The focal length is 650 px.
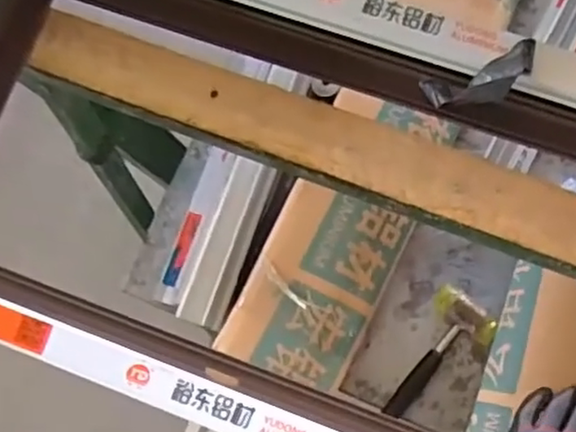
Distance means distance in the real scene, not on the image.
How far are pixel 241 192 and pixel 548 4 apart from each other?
41.3 centimetres

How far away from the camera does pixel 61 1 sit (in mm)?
661

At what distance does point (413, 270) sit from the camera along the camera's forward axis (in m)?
0.710

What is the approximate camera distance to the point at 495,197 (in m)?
0.506

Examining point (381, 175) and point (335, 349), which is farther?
point (335, 349)

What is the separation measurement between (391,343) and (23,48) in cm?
44.4

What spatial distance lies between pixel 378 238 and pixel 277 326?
5.43 inches

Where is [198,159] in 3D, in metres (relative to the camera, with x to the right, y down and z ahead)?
(-0.098, -0.060, 0.823)

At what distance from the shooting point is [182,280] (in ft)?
2.488

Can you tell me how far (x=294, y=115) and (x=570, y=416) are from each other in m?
0.345

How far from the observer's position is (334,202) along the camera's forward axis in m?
0.688

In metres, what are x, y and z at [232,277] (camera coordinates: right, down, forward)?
(-0.056, 0.070, 0.722)

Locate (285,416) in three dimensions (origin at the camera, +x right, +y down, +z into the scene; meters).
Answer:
(-0.001, 0.138, 0.436)

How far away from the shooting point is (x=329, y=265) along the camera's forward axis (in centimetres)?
67.1

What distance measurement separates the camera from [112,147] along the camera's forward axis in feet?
2.590

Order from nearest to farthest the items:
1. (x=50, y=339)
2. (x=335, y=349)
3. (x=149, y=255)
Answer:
(x=50, y=339), (x=335, y=349), (x=149, y=255)

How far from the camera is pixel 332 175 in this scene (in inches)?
21.44

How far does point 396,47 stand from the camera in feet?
1.655

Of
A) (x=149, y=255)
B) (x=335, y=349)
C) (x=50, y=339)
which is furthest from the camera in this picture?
(x=149, y=255)

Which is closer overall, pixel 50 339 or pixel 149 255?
pixel 50 339

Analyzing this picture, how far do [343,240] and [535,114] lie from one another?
0.809 feet

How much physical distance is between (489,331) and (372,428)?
22.5 cm

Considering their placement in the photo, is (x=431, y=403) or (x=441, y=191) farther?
(x=431, y=403)
